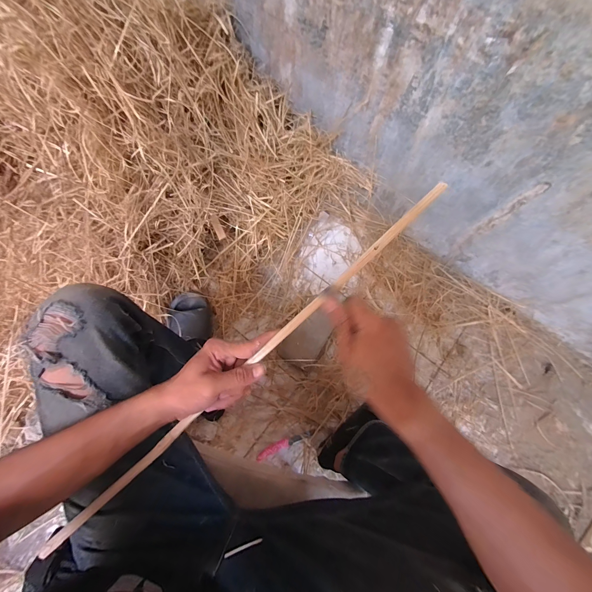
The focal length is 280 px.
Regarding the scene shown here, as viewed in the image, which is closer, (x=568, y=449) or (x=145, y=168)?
(x=145, y=168)

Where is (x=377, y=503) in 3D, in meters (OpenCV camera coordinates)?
(0.116, 0.295, 0.401)

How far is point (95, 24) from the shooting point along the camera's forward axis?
0.520 metres

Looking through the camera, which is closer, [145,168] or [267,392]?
[145,168]

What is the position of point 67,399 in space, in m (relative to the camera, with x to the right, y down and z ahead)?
(-0.283, 0.128, 0.349)

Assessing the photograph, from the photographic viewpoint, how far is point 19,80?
0.473 m

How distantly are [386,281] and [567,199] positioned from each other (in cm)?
44.5

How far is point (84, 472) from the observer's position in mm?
322

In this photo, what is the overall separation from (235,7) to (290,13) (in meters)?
0.174

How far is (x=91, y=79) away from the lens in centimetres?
50.0

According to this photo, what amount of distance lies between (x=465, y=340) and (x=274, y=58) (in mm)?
971

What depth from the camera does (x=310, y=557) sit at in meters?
0.390

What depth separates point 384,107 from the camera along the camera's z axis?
2.171 feet

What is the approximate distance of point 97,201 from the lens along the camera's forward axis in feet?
1.993

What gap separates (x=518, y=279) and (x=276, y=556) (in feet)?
2.857

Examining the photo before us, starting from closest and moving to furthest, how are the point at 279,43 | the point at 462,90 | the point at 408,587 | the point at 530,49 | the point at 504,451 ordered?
the point at 408,587, the point at 530,49, the point at 462,90, the point at 279,43, the point at 504,451

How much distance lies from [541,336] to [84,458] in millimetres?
1128

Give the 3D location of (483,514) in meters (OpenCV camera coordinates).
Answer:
(0.169, 0.197, 0.254)

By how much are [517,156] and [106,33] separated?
0.828m

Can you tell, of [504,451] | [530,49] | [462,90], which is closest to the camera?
[530,49]

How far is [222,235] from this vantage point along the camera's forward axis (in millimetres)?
814

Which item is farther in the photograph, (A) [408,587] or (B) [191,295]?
(B) [191,295]

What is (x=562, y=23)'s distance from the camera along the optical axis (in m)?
0.399
